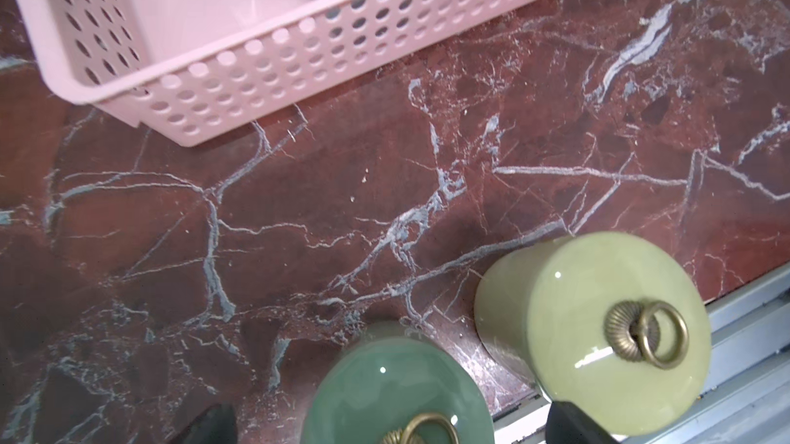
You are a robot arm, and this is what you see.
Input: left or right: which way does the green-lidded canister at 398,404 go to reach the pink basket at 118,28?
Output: left
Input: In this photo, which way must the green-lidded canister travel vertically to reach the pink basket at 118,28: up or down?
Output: up
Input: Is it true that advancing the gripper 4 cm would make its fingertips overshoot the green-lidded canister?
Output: Yes
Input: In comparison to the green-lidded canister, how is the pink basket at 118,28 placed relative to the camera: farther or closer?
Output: farther
